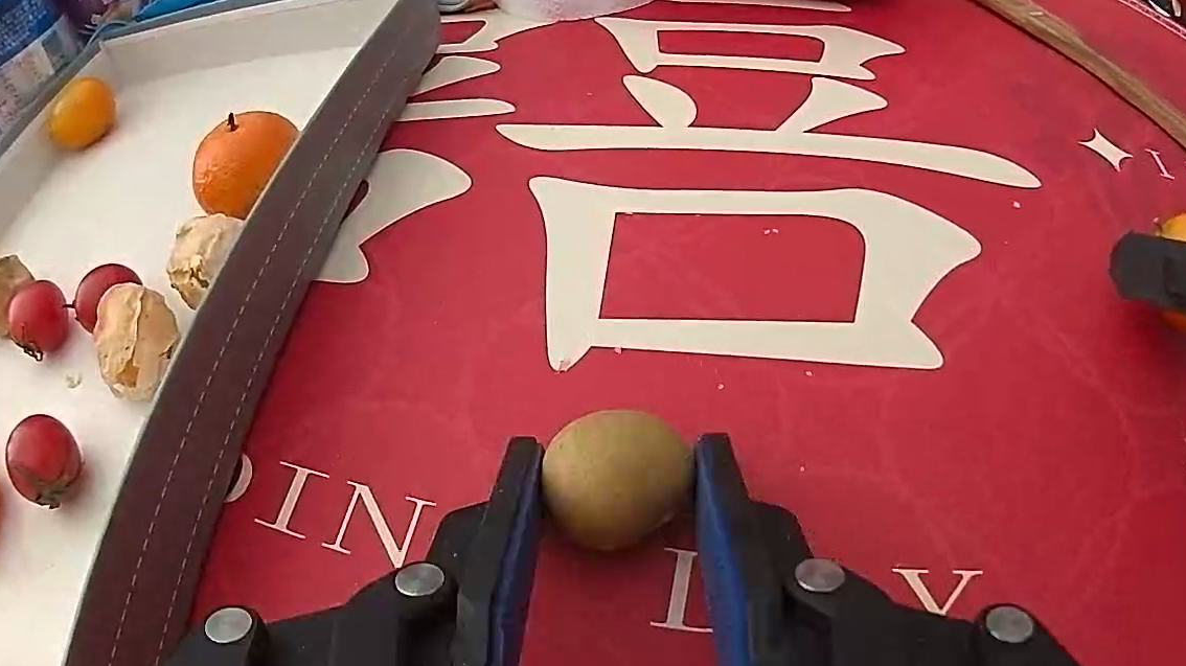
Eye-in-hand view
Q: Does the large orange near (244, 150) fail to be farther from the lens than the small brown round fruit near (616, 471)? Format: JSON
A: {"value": "no"}
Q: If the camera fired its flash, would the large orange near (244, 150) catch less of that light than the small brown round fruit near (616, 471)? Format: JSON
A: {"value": "yes"}
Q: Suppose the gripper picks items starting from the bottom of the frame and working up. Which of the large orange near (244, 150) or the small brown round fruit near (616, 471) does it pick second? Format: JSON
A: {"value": "the large orange"}
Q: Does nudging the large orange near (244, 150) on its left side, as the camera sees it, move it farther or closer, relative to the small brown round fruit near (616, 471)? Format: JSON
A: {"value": "closer"}
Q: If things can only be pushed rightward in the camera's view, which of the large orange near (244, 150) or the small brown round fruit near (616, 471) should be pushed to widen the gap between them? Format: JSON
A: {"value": "the small brown round fruit"}
